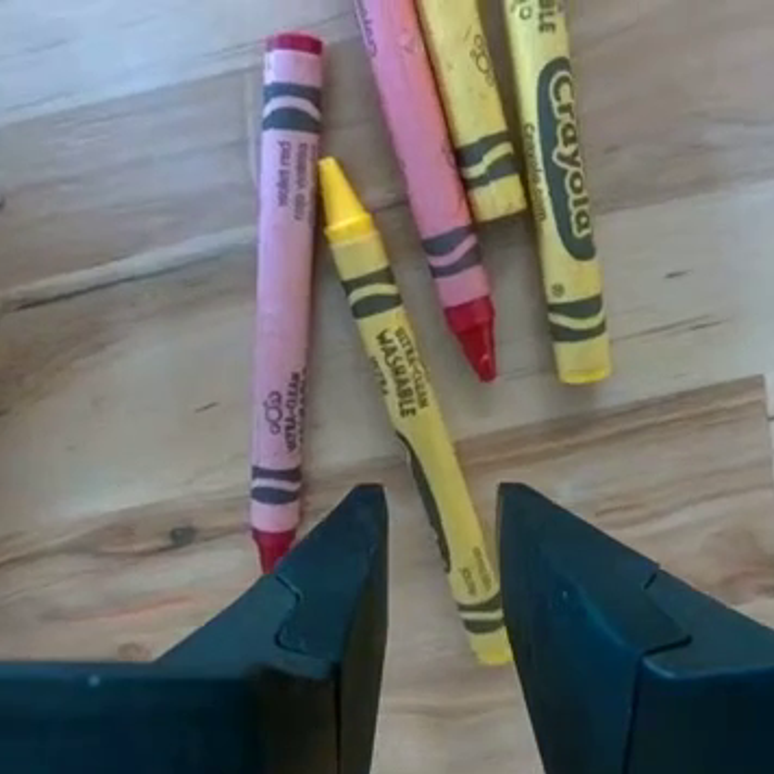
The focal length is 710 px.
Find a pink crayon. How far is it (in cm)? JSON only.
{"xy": [288, 155], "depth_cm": 10.6}
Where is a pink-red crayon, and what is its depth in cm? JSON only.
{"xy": [429, 198], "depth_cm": 10.7}
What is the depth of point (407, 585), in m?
0.133
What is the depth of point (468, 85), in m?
0.102
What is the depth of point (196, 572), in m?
0.135
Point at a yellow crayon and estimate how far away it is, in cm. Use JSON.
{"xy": [357, 242], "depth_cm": 10.9}
